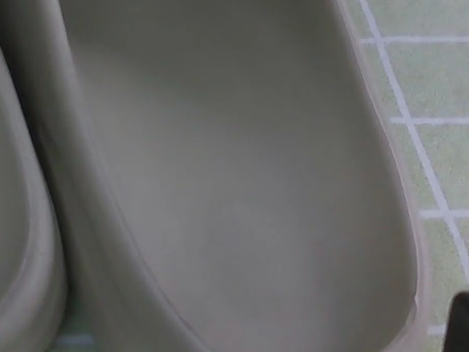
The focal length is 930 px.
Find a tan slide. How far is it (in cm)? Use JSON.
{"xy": [226, 144], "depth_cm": 26.1}
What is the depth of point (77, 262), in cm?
23.0
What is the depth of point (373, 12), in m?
0.341
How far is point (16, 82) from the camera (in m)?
0.258
